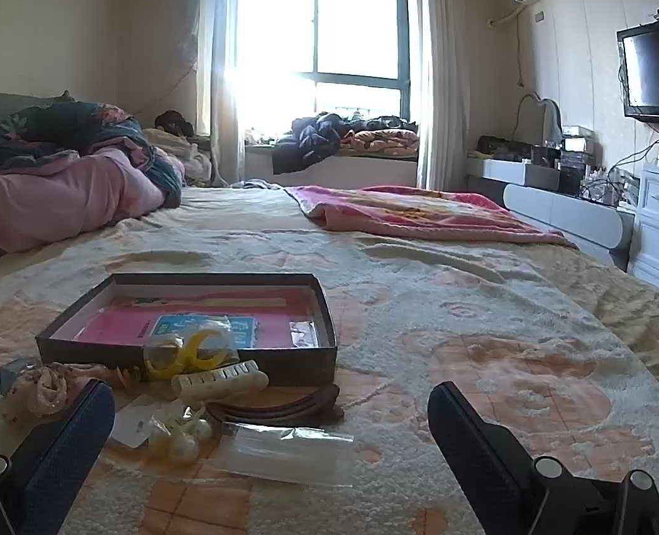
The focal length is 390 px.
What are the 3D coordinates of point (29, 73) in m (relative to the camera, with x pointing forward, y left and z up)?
(1.514, 1.669, 1.167)

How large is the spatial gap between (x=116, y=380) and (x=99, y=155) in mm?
896

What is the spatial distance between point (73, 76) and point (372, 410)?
278.2 cm

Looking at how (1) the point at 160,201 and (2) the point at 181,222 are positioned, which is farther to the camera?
(1) the point at 160,201

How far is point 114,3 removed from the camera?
2258mm

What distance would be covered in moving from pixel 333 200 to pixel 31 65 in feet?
6.362

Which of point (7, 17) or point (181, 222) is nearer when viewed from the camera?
point (181, 222)

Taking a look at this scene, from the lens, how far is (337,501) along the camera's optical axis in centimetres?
20.6

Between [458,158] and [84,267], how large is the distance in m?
2.910

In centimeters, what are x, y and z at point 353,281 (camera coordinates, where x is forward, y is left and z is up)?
(64.9, -4.0, -2.3)

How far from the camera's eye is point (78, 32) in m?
1.892

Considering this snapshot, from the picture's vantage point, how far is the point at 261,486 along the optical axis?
0.212 meters

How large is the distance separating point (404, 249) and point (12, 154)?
124.9 cm

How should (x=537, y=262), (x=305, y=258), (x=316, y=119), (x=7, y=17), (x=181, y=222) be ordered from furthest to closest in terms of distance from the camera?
(x=316, y=119) > (x=7, y=17) > (x=181, y=222) > (x=537, y=262) > (x=305, y=258)

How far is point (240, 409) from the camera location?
0.928ft

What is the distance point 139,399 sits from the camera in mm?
279

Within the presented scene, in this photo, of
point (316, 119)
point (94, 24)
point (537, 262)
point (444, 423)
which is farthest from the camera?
point (316, 119)

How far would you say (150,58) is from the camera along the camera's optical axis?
8.449 ft

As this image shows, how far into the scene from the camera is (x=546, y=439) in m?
0.269

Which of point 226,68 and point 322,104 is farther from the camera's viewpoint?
point 322,104

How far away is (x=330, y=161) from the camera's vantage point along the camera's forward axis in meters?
2.967

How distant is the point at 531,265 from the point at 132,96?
3.088 metres

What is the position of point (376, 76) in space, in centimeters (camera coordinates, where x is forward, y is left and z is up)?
(337.7, -50.1, 182.2)
